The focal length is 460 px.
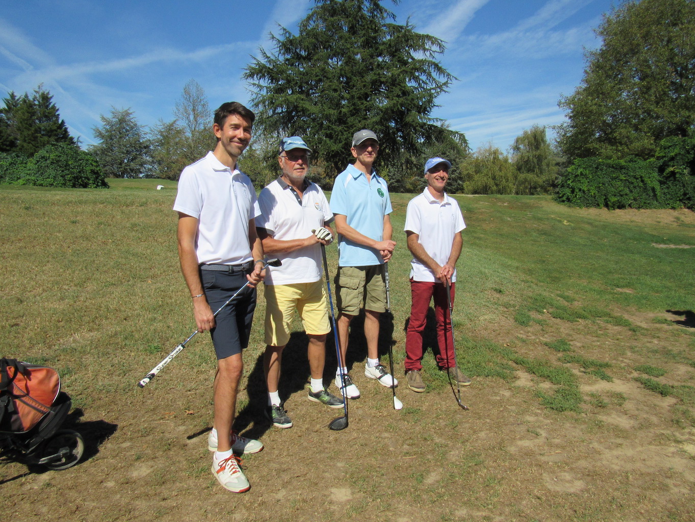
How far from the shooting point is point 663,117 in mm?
29828

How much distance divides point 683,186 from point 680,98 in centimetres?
1101

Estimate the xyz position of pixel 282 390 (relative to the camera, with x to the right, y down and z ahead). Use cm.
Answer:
(-65, 129, 460)

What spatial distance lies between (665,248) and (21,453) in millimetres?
18220

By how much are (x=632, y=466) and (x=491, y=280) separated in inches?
245

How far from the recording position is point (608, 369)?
17.5ft

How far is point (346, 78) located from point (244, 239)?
25.3 metres

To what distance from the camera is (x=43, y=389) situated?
316 centimetres

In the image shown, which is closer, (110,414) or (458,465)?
(458,465)

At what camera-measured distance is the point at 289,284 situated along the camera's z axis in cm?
383

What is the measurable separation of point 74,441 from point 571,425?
3920 mm

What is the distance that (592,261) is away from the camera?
12745 millimetres

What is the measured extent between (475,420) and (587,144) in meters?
34.4

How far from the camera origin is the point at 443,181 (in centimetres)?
463

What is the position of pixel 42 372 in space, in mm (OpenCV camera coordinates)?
(-2130, 774, 3213)

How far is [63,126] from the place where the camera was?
5466 centimetres

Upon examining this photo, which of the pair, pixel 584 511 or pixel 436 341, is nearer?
pixel 584 511

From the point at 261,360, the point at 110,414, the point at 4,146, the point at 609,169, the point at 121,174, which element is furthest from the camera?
the point at 121,174

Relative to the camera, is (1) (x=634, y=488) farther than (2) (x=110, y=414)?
No

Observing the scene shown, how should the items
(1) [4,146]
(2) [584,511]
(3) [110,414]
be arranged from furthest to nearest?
(1) [4,146]
(3) [110,414]
(2) [584,511]

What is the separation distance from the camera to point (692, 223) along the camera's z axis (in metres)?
20.9

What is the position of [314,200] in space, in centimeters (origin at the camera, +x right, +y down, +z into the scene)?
(-29, -53, 403)

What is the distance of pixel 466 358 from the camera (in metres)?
5.45
